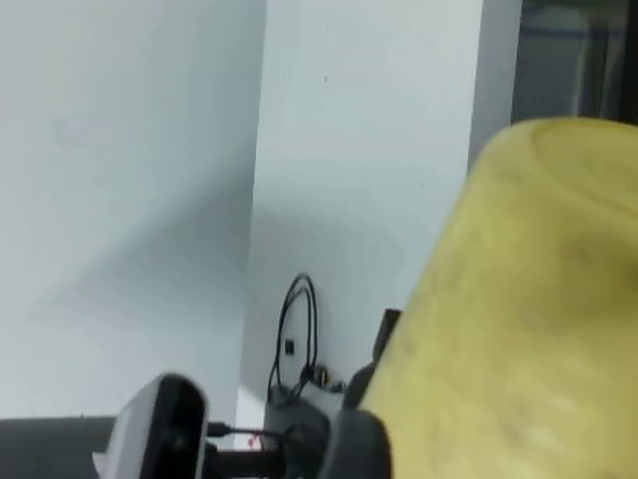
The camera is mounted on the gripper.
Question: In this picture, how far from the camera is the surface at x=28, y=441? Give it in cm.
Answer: 104.1

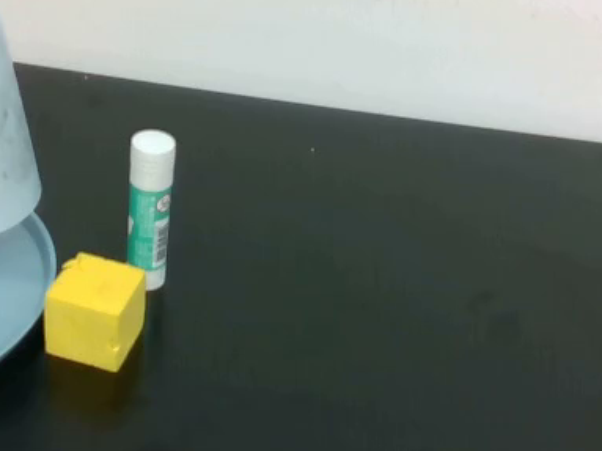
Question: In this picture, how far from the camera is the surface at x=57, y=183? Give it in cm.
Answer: 46.8

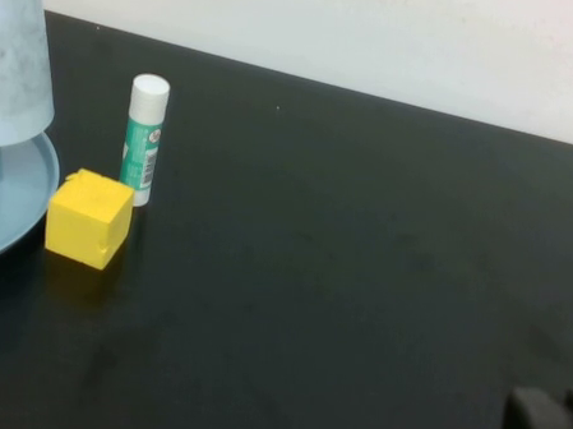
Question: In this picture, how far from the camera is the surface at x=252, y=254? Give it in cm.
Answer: 40.8

